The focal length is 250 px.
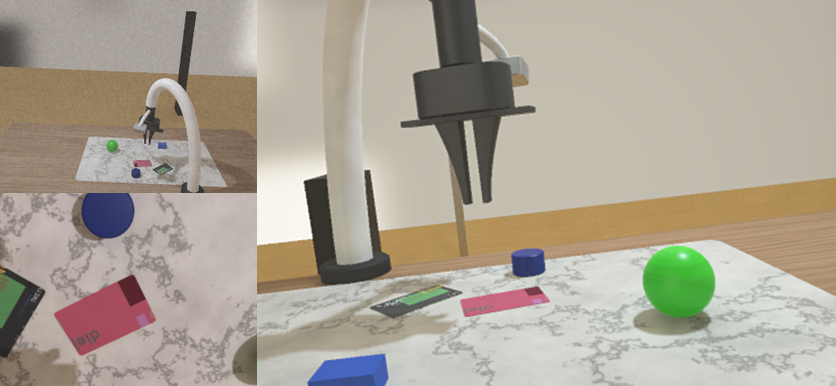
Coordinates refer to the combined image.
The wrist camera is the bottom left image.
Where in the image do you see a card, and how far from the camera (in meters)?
(106, 315), 0.244 meters

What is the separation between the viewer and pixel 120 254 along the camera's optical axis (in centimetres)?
22.8

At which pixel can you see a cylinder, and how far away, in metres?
(108, 212), 0.191 metres

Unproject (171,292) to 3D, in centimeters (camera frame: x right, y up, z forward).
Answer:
(4.1, -0.3, 24.5)

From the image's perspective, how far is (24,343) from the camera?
245mm

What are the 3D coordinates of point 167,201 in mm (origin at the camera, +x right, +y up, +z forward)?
(33, 75, 218)

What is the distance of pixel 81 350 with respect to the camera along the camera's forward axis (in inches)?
9.96

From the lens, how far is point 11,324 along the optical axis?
0.776ft

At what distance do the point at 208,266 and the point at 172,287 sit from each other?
0.122ft

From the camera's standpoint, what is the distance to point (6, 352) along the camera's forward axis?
0.24 metres

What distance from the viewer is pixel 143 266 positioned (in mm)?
234

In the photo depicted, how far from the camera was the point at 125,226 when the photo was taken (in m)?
0.20

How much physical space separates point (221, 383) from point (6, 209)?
27.7 centimetres

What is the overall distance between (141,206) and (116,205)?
0.112ft

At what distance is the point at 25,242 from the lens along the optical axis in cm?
21.5
